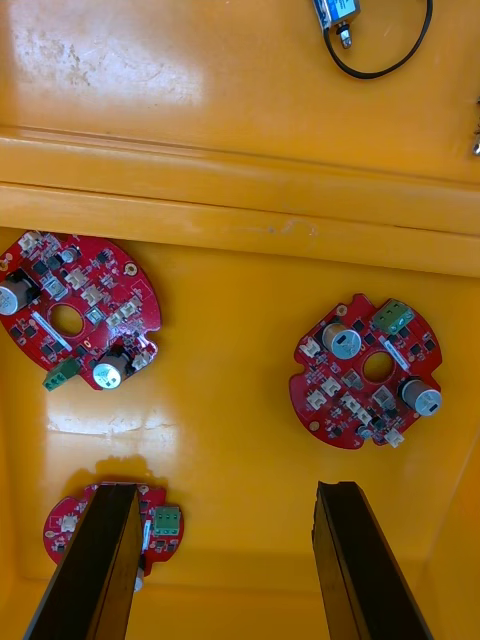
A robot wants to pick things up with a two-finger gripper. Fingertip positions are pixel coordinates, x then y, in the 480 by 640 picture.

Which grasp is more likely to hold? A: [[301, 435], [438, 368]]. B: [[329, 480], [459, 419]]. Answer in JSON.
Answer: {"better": "A", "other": "misses"}

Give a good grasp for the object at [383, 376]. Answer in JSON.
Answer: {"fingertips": [[302, 435], [442, 372]]}

